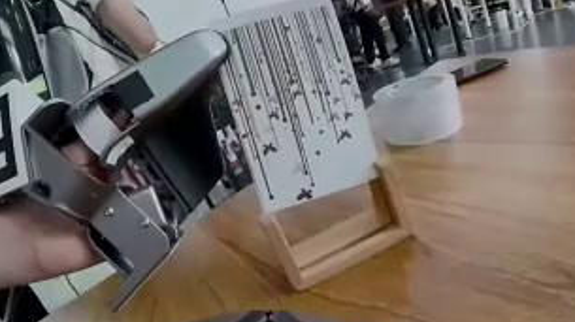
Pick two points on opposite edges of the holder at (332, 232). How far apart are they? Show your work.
True size ≈ 10.0 cm
Edges: (275, 255), (402, 196)
Size in pixels = sqrt((402 - 275)^2 + (255 - 196)^2) = 140 px
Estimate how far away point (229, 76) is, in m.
0.18
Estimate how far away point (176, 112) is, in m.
0.19
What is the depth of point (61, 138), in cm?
14.6
